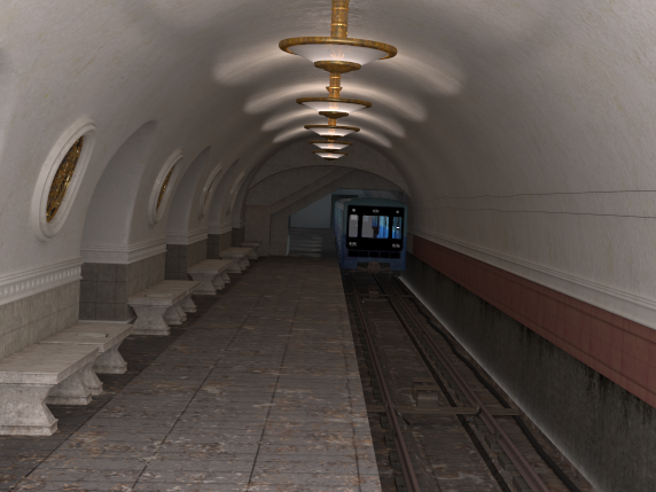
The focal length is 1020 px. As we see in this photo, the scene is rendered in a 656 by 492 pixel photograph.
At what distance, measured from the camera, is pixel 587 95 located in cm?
880

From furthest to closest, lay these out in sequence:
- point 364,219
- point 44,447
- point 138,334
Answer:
point 364,219
point 138,334
point 44,447

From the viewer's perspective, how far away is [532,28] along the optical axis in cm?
852

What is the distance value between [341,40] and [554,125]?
3312 mm

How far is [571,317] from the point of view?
462 inches

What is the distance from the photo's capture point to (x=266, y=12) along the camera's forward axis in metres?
10.6

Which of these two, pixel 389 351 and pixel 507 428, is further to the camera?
pixel 389 351

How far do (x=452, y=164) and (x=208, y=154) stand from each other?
4.69 meters

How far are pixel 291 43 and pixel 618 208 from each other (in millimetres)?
3519

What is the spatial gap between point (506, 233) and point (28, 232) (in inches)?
339

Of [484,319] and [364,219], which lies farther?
[364,219]

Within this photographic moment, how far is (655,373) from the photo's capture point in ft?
28.4

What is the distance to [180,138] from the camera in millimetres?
15296

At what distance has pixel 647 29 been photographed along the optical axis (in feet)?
21.5

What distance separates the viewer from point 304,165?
32.7 m

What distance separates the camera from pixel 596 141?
9.37 m

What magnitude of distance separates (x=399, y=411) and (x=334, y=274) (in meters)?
13.0

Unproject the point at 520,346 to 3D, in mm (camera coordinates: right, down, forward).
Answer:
(2908, 1532, 15267)

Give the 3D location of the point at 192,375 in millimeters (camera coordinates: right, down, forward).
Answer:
(-1463, 1404, 11304)

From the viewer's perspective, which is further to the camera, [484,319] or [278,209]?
[278,209]

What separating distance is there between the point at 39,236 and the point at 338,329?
6748mm

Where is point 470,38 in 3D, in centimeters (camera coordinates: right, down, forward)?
(146, -213, 1029)

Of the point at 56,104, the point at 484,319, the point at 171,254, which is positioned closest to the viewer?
the point at 56,104
